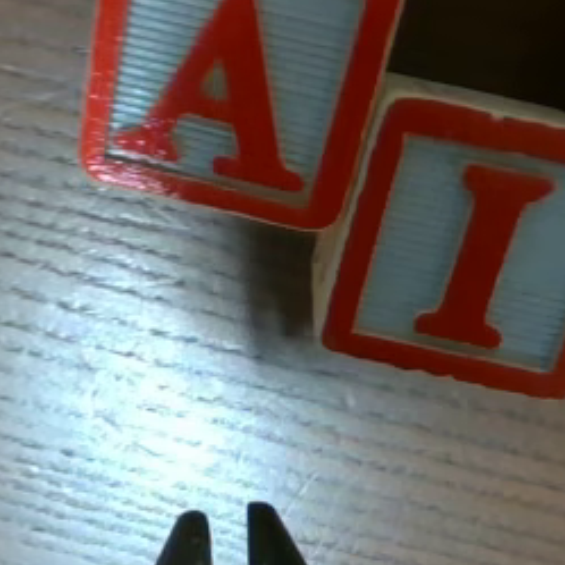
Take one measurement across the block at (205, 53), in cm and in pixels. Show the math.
Actual size ~ 2.9 cm
Opposite edges: (95, 27), (376, 94)
Size in the image = sqrt((376 - 95)**2 + (94 - 27)**2) = 289 px
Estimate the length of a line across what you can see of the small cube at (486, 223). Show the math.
Actual size ~ 3.0 cm
Opposite edges: (433, 373), (528, 106)
Size in the image = sqrt((528 - 433)**2 + (373 - 106)**2) = 283 px
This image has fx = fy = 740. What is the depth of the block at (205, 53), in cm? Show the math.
Distance from the camera = focal length * actual size / size in the image = 740 * 2.9 / 289 = 7.4 cm
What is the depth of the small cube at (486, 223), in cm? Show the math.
Distance from the camera = focal length * actual size / size in the image = 740 * 3.0 / 283 = 7.8 cm
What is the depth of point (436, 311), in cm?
8.0
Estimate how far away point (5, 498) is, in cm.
13.5
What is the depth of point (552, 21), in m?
0.095
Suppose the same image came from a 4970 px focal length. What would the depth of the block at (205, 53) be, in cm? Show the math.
Distance from the camera = focal length * actual size / size in the image = 4970 * 2.9 / 289 = 49.9 cm
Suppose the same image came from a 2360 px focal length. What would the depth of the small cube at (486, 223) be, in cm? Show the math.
Distance from the camera = focal length * actual size / size in the image = 2360 * 3.0 / 283 = 25.0 cm
